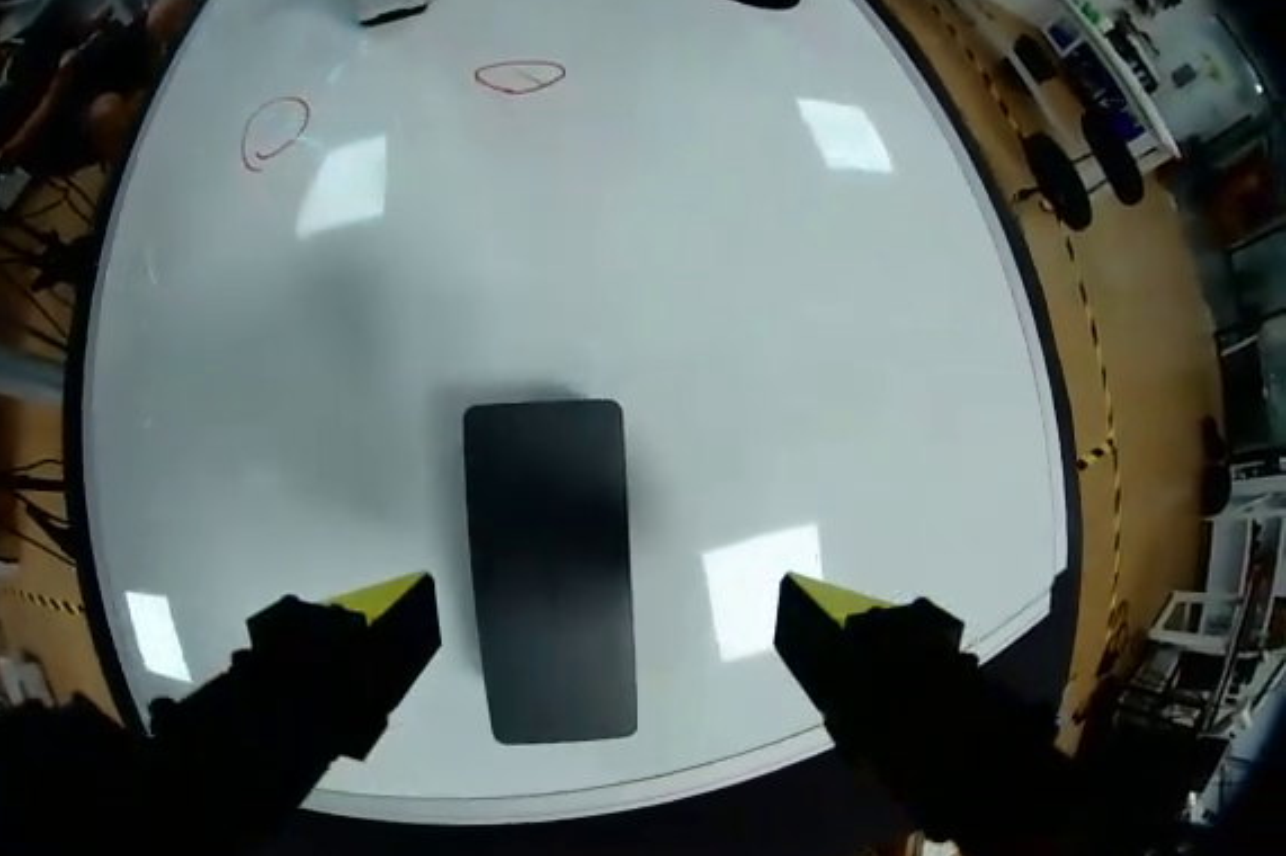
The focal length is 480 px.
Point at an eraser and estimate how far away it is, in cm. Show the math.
Location: (550, 564)
Opposite edges: (471, 576), (629, 568)
Apparent span = sqrt((629 - 471)**2 + (576 - 568)**2) = 158 px
Actual span ~ 4.7 cm
Depth = focal length * actual span / apparent span = 480 * 4.7 / 158 = 14.3 cm
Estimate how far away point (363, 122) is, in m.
0.189
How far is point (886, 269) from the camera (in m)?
0.191
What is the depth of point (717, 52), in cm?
20.4
